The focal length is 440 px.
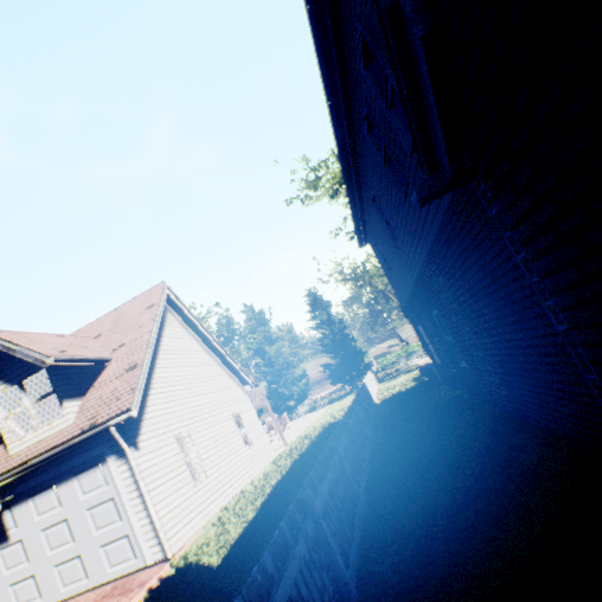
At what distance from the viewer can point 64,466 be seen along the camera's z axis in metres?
10.3

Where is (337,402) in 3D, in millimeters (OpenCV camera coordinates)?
(3289, 9731, 41832)

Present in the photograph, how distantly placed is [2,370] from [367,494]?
995 centimetres

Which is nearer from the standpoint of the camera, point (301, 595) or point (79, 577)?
point (301, 595)

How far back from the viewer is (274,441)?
2852cm

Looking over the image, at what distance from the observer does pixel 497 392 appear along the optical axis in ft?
29.6

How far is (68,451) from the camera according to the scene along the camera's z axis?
10.3 meters

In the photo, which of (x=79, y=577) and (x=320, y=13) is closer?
(x=320, y=13)

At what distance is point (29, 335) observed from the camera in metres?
11.9

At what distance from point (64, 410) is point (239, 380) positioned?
384 inches

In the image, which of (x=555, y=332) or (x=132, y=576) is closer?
(x=555, y=332)

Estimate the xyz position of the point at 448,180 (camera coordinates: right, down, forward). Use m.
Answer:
(1.03, -0.84, 3.38)

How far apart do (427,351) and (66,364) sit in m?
13.2

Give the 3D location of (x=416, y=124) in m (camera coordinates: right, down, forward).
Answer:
(0.76, -1.17, 3.21)

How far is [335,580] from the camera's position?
13.3 feet

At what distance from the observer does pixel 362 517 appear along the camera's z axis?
6.46 meters

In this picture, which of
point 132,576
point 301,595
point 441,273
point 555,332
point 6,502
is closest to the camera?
point 301,595

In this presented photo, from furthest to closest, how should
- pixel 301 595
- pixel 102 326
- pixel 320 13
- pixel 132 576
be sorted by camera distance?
pixel 102 326 → pixel 132 576 → pixel 320 13 → pixel 301 595

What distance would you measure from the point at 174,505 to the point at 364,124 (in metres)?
9.52

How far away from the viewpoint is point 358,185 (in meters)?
13.3

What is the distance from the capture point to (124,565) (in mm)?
9749

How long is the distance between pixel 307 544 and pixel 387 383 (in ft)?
112

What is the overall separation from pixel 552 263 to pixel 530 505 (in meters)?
3.08
